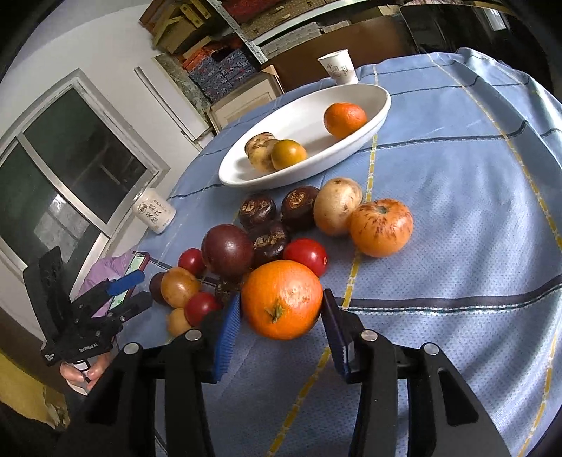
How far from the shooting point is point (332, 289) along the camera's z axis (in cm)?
13.8

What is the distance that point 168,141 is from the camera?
126.6 cm

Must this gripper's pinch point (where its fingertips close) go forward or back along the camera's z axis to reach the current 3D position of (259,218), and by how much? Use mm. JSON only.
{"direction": "forward", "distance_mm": 75}

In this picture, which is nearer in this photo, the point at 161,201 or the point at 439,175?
the point at 439,175

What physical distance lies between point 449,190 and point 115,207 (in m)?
1.547

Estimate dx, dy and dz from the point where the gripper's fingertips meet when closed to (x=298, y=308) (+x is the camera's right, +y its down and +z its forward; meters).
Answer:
(0.007, -0.003, -0.027)

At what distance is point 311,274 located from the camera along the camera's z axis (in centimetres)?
11.5

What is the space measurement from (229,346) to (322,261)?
0.081 meters

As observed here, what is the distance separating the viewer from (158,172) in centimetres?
130.0

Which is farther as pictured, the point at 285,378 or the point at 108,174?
the point at 108,174

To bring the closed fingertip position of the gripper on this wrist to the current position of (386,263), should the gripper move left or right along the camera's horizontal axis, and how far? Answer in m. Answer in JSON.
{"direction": "right", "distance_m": 0.066}

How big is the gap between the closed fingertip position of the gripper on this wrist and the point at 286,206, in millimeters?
84

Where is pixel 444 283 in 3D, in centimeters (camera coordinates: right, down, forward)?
(9.3, 2.5, 9.7)

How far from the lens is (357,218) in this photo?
0.406 ft

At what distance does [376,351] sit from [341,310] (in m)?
0.032

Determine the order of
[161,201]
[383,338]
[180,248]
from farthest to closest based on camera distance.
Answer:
[161,201], [180,248], [383,338]

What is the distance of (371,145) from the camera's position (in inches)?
8.01

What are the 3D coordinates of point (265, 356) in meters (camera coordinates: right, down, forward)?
(-0.011, 0.078, 0.129)

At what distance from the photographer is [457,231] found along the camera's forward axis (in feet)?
0.351

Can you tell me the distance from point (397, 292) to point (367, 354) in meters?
0.060

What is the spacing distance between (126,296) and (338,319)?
1.275 feet

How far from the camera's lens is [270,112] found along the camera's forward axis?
0.517 m

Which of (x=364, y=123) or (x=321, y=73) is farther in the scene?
(x=321, y=73)

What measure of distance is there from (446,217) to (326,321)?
0.109 metres

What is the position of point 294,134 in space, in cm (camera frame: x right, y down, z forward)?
(1.9, -16.6, 31.2)

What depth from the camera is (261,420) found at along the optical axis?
0.096 meters

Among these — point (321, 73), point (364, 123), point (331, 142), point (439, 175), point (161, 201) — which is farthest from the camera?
point (321, 73)
